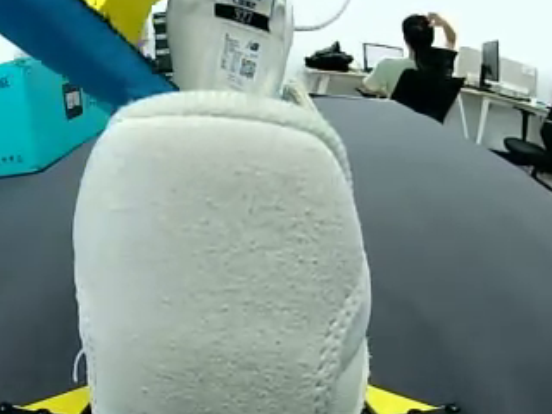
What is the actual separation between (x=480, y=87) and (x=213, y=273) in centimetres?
353.1

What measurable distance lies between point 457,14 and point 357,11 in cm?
101.4

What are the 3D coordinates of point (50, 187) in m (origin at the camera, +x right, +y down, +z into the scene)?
(-0.250, -0.028, 0.353)

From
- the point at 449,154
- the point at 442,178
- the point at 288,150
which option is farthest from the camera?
the point at 449,154

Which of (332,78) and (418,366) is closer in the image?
(418,366)

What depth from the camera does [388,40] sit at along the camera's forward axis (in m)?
2.910

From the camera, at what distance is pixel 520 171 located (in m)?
0.473

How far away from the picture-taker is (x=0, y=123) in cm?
36.5

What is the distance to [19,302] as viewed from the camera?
0.582 feet

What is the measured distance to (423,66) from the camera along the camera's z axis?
6.136ft

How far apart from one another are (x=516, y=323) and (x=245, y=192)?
20.8 cm

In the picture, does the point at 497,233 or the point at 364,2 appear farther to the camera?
the point at 364,2

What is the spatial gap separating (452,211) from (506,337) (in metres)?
0.167

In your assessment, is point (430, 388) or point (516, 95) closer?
point (430, 388)

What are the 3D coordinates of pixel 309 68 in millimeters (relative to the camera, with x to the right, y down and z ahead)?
(284, -1097, 2731)

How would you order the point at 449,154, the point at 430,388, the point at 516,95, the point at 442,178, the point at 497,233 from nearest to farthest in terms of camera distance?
the point at 430,388 → the point at 497,233 → the point at 442,178 → the point at 449,154 → the point at 516,95

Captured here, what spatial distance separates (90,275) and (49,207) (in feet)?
1.029

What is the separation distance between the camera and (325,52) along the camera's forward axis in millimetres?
2652

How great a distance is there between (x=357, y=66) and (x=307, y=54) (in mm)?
464

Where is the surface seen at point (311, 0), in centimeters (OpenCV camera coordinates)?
(34.5, -176.1, 274.9)

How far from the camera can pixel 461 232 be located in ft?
0.920

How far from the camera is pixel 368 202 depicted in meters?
0.324

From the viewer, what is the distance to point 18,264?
0.214m
